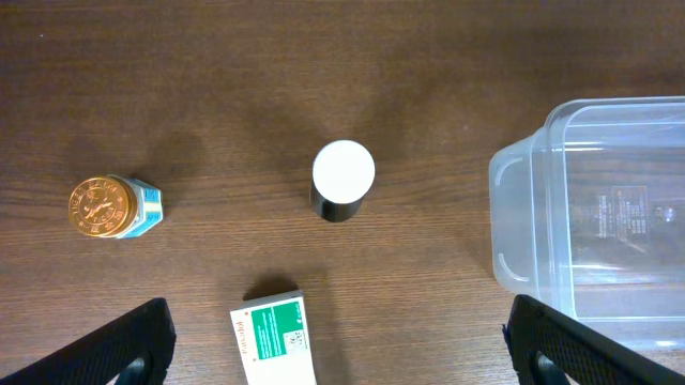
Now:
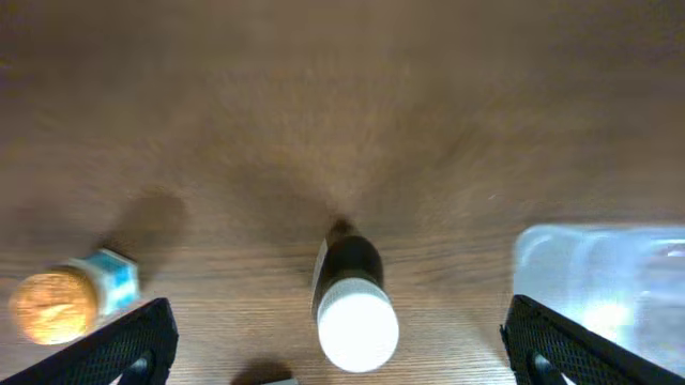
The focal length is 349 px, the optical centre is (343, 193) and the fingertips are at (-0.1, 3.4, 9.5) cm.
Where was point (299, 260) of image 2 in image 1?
[300, 185]
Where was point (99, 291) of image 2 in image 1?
[134, 198]
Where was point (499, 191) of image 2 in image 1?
[471, 122]
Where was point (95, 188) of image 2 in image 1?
[126, 130]
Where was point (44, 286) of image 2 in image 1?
[90, 187]
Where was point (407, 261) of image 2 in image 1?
[396, 184]
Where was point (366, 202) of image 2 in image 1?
[357, 134]
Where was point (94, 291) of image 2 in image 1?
[130, 196]
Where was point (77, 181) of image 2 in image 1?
[113, 125]
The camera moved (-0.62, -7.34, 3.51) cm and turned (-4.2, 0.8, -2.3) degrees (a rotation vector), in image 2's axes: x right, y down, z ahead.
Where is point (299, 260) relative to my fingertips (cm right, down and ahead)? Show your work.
Same point in image 1: (300, 185)
Lens distortion: small
Corrected for the turn = (300, 185) rotated by (4.2, -0.8, 2.3) degrees = (296, 157)
Disparity in y = 157 - 260 = -103 px
Pixels from centre = 157 - 193 = -36 px
Depth = (focal length * move down - pixels from centre * move ahead) / disparity = (349 * (-7.34) - (-36) * 3.51) / (-103) = (-2561.66 - (-126.36)) / (-103) = -2435.3 / (-103) = 23.6 cm
Right of the camera = (x - centre x) * depth / focal length = (299 - 343) * 23.6 / 349 = -3.0 cm
Down from the camera = (y - centre y) * depth / focal length = (260 - 193) * 23.6 / 349 = 4.5 cm
Offset = (right, down, depth) - fingertips = (-3.0, 4.5, 23.6) - (-0.1, 3.4, 9.5) = (-2.9, 1.1, 14.1) cm
Between the fingers? no
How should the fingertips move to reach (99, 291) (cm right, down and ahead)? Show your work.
Same point in image 1: (134, 198)
Lens distortion: small
Corrected for the turn = (134, 198) rotated by (4.2, -0.8, 2.3) degrees = (127, 164)
Disparity in y = 164 - 291 = -127 px
Pixels from centre = 164 - 193 = -29 px
Depth = (focal length * move down - pixels from centre * move ahead) / disparity = (349 * (-7.34) - (-29) * 3.51) / (-127) = (-2561.66 - (-101.79)) / (-127) = -2459.87 / (-127) = 19.4 cm
Right of the camera ~ -13.8 cm
Down from the camera ~ 5.5 cm
Offset = (right, down, depth) - fingertips = (-13.8, 5.5, 19.4) - (-0.1, 3.4, 9.5) = (-13.7, 2.1, 9.9) cm
Between the fingers? no
